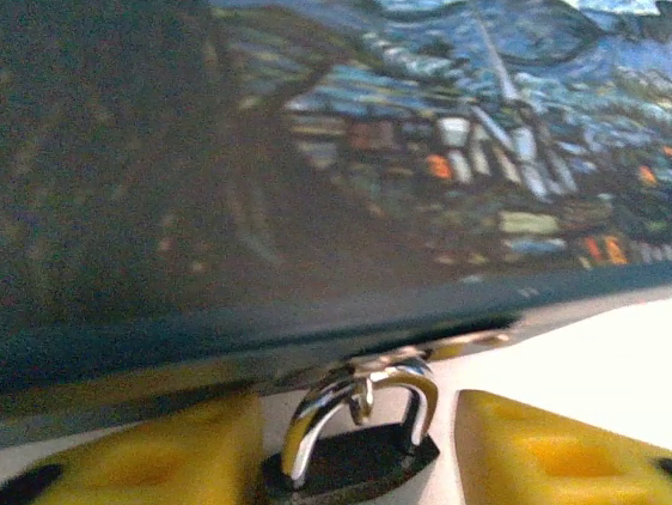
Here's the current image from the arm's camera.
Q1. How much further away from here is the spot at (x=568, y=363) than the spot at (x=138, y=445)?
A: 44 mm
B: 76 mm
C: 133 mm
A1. B

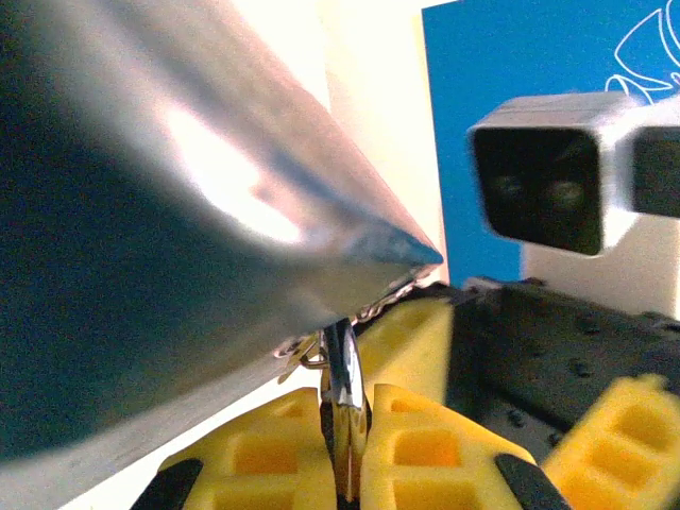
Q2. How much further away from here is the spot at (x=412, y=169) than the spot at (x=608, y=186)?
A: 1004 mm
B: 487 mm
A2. B

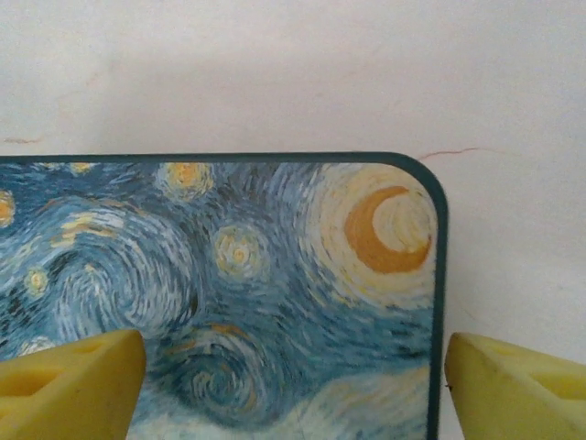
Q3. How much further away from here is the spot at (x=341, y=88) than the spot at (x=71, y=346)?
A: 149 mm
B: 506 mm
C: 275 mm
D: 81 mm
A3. D

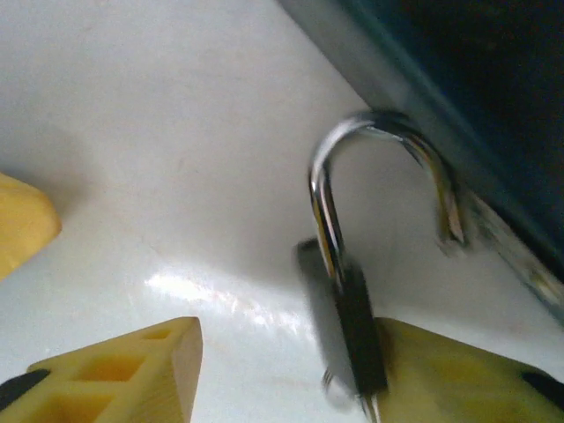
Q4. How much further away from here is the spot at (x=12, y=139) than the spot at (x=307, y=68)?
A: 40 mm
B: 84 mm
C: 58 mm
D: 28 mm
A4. D

